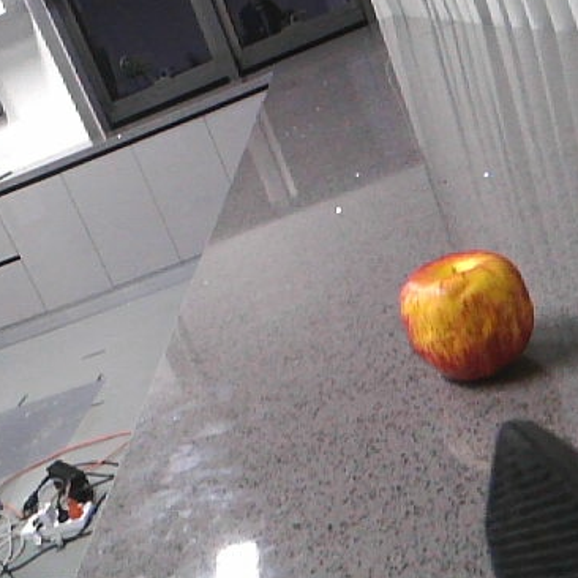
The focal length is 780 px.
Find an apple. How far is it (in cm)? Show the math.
Pixel: (466, 302)
Edges: (448, 254), (488, 374)
Size in pixels = √((488 − 448)² + (374 − 254)²) = 126 px
Physical size ≈ 7.4 cm
Distance = focal length × physical size ÷ size in pixels = 780 × 7.4 ÷ 126 = 45.8 cm
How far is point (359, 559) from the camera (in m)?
0.35
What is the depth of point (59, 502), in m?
2.34
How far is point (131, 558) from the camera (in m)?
0.42
